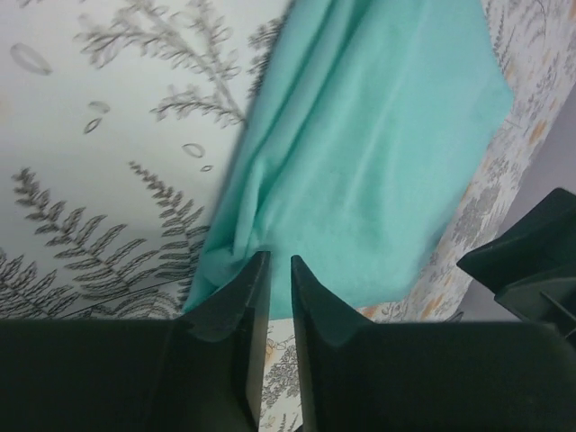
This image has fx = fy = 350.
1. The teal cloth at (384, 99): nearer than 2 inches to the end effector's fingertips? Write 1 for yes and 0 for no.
0
